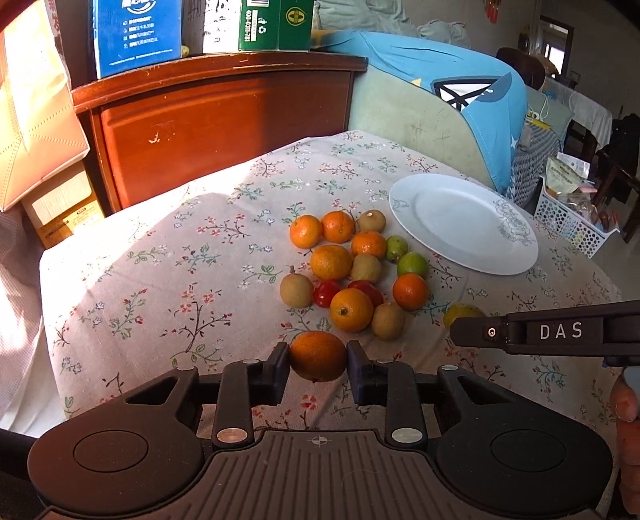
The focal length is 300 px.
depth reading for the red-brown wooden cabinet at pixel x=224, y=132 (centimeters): 37.7
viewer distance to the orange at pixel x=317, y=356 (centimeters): 13.5
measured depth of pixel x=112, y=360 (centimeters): 17.2
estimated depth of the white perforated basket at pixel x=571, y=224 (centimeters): 91.8
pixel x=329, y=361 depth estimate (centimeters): 13.4
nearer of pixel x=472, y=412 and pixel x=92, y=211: pixel x=472, y=412
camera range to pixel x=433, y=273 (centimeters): 27.5
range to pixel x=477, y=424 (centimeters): 5.9
